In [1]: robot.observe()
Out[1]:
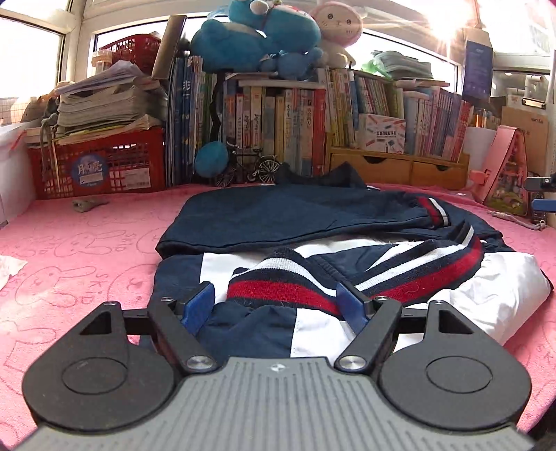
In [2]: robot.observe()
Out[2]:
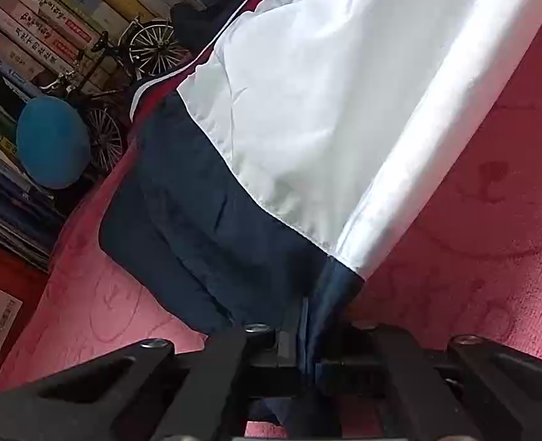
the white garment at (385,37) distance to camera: 6.4 inches
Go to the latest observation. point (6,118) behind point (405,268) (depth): 8.0 inches
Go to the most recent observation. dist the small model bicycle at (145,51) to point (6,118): 5.6 inches
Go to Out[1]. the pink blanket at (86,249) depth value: 10.4 inches
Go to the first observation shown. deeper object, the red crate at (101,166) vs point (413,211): The red crate at (101,166)
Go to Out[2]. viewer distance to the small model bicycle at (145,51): 16.3 inches
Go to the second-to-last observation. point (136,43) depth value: 15.4 inches
